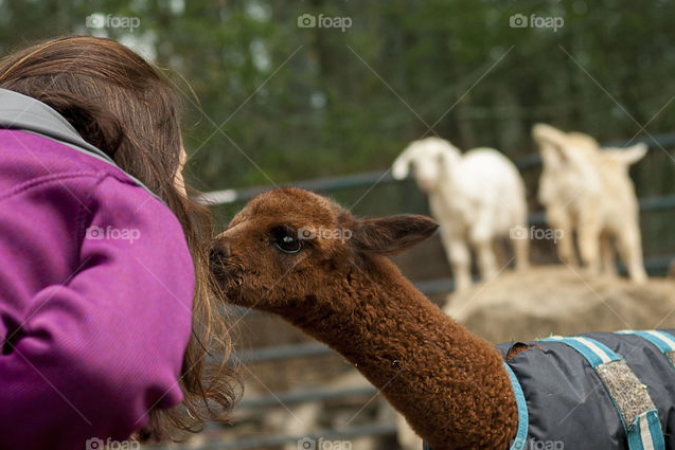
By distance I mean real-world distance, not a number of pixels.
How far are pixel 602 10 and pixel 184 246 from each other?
9173 millimetres

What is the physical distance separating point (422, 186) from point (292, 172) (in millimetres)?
2554

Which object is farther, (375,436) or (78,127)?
(375,436)

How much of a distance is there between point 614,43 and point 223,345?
31.1 feet

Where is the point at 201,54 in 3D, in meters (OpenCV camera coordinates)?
(-1.39, -1.75, 8.93)

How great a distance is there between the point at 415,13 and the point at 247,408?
4.70 meters

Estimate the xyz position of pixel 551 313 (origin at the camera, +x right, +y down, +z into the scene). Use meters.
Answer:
(1.45, 0.60, 5.92)

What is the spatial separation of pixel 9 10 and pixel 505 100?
647 cm

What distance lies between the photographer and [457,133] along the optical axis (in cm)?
1118

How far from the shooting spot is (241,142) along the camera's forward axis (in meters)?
9.24

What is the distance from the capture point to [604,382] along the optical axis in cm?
266

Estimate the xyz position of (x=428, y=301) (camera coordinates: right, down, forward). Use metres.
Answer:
(0.30, 0.25, 2.89)

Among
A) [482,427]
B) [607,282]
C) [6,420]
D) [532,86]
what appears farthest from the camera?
[532,86]

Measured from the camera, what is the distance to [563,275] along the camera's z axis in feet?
20.4

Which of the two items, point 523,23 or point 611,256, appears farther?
point 523,23

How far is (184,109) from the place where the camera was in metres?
1.96

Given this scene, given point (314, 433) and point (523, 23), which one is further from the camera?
point (523, 23)

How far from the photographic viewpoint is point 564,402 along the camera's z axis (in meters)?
2.62

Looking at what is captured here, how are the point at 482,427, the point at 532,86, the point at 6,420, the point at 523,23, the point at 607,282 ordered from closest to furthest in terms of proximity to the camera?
1. the point at 6,420
2. the point at 482,427
3. the point at 607,282
4. the point at 523,23
5. the point at 532,86

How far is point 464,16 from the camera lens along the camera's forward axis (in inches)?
363

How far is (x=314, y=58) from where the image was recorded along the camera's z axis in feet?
40.5

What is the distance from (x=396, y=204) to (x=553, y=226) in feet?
8.13

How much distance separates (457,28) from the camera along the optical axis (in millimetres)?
9332
